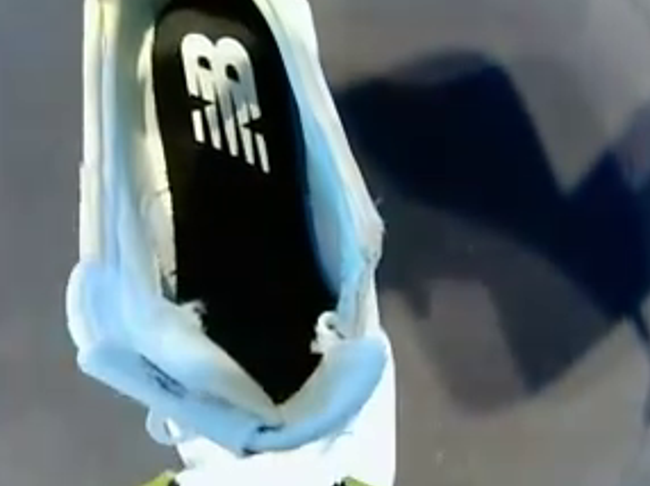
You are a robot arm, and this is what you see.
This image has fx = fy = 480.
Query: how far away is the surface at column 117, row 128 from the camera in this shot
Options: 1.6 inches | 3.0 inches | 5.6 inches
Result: 5.6 inches
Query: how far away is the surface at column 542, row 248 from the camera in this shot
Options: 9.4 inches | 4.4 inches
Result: 9.4 inches
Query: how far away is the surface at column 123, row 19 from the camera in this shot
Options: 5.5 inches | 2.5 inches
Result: 5.5 inches
